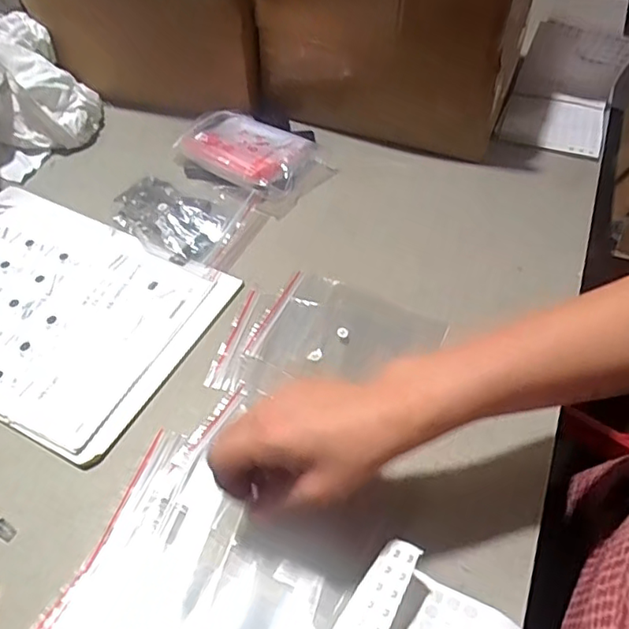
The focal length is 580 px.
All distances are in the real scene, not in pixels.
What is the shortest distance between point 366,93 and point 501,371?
0.517 meters

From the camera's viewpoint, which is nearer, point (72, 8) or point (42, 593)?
point (42, 593)

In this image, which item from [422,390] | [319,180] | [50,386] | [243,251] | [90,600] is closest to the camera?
[422,390]

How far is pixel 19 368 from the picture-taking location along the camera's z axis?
1.727 feet

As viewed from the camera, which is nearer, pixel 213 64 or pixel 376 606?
pixel 376 606

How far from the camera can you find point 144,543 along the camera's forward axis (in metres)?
0.432

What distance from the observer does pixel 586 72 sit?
78.6 centimetres

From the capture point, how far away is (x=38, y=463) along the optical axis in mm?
470

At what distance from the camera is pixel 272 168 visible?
0.670 meters

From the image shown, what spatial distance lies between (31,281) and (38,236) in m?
0.069

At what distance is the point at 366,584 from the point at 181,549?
136mm

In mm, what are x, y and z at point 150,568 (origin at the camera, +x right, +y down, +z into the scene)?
(-116, 180, 420)

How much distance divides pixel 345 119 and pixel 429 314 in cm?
38.0

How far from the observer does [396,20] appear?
2.151ft

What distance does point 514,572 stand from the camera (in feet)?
1.369

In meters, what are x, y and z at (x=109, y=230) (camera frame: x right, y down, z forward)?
(-0.228, -0.094, 0.646)

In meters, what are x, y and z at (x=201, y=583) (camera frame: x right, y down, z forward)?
(-0.078, 0.186, 0.410)

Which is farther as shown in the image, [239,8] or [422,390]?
[239,8]

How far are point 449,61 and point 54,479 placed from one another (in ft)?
1.987

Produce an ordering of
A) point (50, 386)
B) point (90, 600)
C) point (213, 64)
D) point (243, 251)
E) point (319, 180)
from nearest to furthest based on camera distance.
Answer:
1. point (90, 600)
2. point (50, 386)
3. point (243, 251)
4. point (319, 180)
5. point (213, 64)

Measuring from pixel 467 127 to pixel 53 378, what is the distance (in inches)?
22.64

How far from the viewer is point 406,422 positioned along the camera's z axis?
1.188ft

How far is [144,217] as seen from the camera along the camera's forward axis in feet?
2.121
